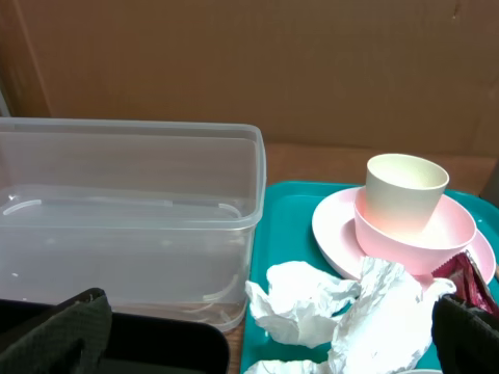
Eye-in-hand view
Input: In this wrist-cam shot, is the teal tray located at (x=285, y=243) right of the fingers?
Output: yep
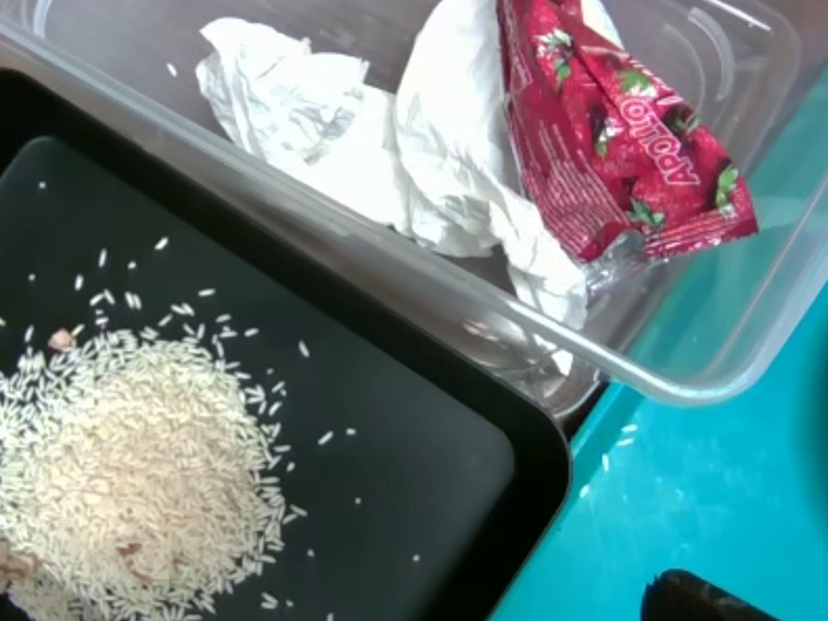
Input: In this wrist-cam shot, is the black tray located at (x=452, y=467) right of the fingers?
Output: yep
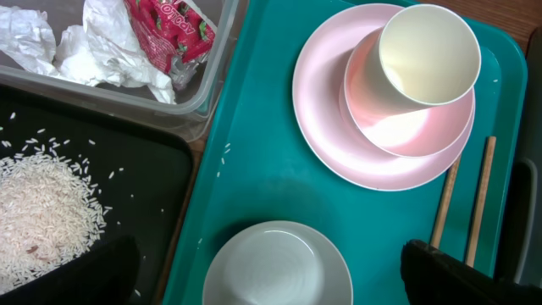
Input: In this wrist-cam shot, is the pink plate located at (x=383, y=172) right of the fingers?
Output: yep
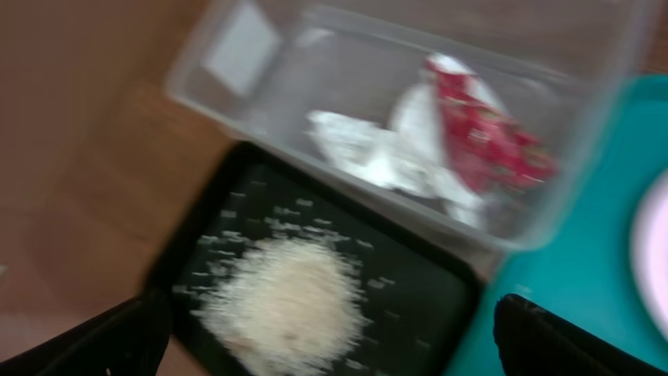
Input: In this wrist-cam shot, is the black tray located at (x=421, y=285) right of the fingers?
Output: yep
